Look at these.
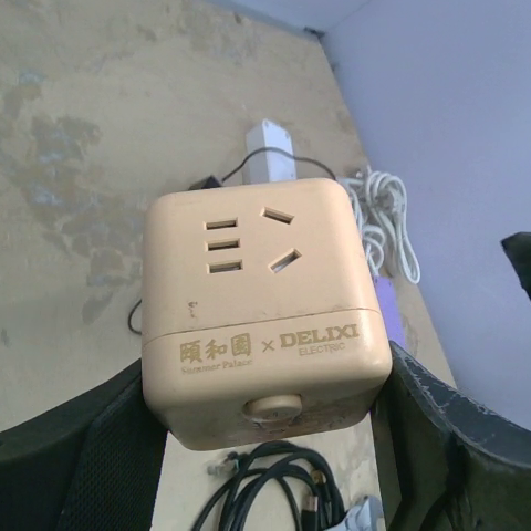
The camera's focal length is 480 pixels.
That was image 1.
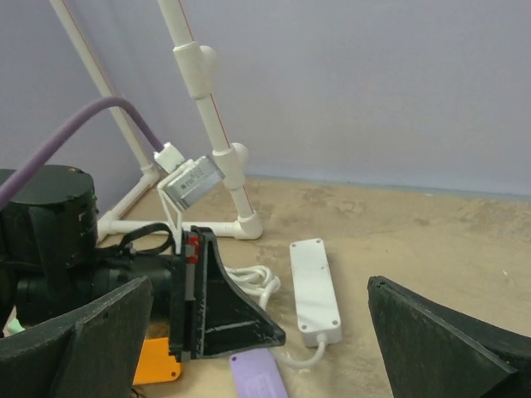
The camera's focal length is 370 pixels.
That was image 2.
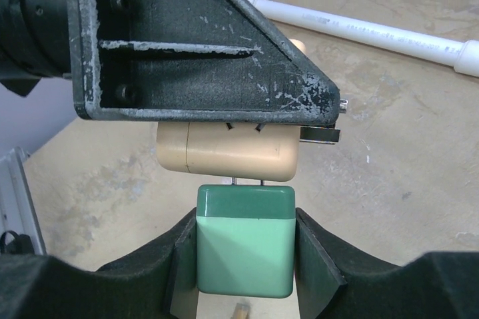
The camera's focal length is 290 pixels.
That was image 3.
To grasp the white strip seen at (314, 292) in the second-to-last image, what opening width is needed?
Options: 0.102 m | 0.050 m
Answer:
0.050 m
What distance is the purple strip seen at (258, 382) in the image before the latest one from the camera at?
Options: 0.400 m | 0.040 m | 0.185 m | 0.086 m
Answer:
0.400 m
